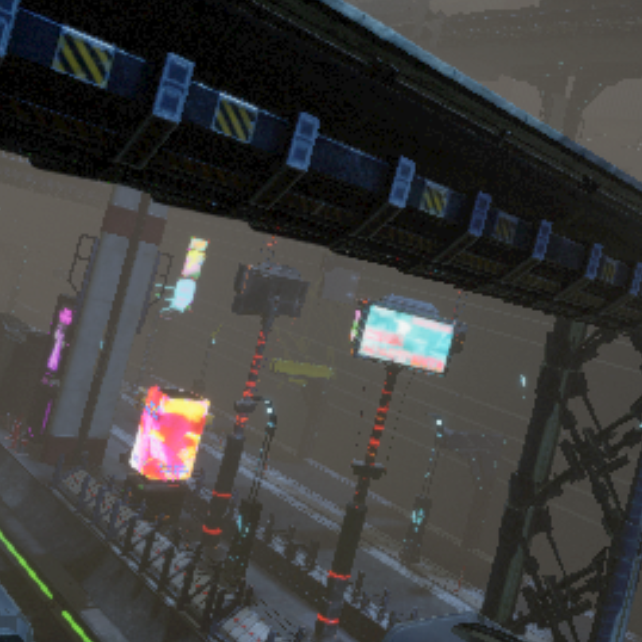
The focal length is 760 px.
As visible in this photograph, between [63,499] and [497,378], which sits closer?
[63,499]

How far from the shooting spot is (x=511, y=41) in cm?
3640

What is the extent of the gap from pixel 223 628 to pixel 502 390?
53.8 feet

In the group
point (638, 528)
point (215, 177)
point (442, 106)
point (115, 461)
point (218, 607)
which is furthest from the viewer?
point (115, 461)

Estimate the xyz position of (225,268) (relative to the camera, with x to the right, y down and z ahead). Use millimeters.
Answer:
(-5594, -3468, 51462)

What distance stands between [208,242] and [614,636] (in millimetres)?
43000

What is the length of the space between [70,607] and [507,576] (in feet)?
40.1

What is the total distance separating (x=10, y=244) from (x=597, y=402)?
6393cm

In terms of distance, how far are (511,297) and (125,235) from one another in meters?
22.4

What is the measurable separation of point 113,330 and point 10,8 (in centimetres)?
2717

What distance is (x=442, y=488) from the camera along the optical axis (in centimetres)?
3435

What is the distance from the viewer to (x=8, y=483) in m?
31.1

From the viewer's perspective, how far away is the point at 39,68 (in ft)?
21.1

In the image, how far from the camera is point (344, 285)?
1567 inches

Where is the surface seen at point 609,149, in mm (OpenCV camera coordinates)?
(18912, -11282, 46862)

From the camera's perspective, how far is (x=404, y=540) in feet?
94.9

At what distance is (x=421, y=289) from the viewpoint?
3742cm

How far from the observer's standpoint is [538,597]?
14632mm

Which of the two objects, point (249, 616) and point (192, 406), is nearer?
point (249, 616)

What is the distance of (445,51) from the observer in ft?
135

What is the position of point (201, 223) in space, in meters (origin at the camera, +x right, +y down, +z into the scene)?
(-7.54, -6.78, 54.86)

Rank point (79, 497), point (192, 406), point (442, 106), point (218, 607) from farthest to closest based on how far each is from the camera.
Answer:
1. point (192, 406)
2. point (79, 497)
3. point (218, 607)
4. point (442, 106)
